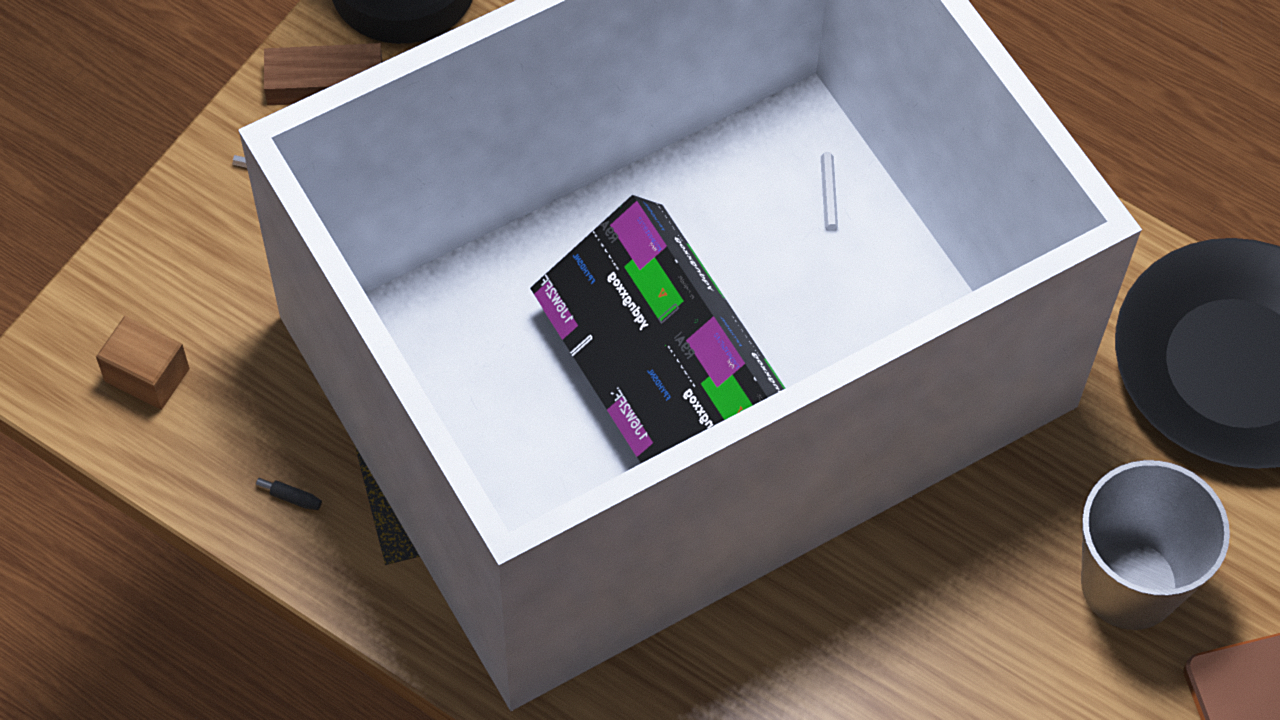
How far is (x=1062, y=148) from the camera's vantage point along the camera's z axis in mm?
1498

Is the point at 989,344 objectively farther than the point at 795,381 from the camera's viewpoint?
No

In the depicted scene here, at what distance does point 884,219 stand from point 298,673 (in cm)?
82.0

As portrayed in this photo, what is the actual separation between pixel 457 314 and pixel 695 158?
189 mm

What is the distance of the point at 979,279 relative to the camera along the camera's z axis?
1.684m

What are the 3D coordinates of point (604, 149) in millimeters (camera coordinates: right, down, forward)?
(-22, -133, 1708)

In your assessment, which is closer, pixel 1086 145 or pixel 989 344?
pixel 989 344

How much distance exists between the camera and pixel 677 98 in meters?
1.704

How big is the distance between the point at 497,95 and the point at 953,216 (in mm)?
300

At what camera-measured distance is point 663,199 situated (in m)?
1.731

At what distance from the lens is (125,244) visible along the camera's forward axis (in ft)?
5.624

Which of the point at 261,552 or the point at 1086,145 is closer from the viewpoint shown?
the point at 261,552

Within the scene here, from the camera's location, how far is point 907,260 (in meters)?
1.713

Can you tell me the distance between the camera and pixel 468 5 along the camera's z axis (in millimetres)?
1792

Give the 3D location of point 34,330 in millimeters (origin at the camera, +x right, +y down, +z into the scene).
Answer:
(-378, -18, 1685)

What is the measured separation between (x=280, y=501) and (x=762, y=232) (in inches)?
13.80

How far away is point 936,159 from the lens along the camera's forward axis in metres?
1.658
